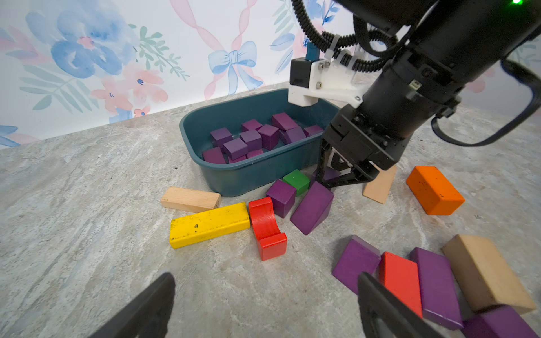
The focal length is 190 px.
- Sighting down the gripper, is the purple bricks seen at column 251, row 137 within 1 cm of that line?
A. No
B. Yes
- A.
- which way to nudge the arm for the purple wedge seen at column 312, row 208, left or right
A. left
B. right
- B.
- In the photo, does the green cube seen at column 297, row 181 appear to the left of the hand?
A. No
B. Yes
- A.
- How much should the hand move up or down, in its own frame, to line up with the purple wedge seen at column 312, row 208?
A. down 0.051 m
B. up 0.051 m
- A.
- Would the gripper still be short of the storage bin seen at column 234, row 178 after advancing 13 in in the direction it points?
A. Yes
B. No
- B.
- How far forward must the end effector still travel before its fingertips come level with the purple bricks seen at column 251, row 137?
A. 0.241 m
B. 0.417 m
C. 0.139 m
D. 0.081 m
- A.
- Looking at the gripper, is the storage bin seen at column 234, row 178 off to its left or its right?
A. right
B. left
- B.
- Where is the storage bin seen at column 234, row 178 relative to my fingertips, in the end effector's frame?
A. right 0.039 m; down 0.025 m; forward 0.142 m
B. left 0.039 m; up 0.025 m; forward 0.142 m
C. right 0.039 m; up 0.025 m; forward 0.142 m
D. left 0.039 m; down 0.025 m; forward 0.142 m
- D.
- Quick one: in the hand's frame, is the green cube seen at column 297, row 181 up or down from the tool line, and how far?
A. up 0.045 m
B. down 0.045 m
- B.
